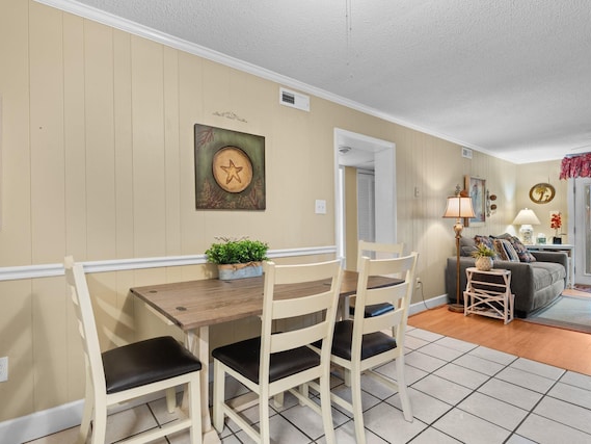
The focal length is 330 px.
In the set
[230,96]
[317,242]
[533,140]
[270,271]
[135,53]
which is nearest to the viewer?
[270,271]

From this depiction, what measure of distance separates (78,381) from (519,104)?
175 inches

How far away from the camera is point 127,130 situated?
197 cm

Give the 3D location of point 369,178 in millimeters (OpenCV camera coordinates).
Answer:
(1233, -734, 5608)

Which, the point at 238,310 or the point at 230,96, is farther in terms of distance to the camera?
the point at 230,96

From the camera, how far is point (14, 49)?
1623 mm

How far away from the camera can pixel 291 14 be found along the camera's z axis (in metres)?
1.91

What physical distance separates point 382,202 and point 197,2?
112 inches

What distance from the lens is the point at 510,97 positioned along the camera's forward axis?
3.29 m

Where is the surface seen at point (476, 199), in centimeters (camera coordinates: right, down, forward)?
(280, -35, 526)

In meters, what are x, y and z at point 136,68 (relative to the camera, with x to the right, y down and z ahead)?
(-0.99, -0.96, 2.00)

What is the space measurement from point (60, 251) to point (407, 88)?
2.98 m

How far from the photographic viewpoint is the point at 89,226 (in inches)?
72.2

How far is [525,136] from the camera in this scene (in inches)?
187

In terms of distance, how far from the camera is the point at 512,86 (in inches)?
120

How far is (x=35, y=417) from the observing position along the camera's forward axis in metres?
1.67

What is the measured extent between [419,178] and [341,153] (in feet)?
3.49

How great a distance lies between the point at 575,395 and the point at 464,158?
11.8ft

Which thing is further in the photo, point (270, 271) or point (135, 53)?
point (135, 53)

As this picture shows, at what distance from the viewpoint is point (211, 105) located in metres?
2.32

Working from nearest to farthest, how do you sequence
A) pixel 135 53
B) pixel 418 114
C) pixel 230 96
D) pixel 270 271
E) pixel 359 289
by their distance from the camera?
pixel 270 271
pixel 359 289
pixel 135 53
pixel 230 96
pixel 418 114

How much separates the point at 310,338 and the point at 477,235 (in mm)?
4514
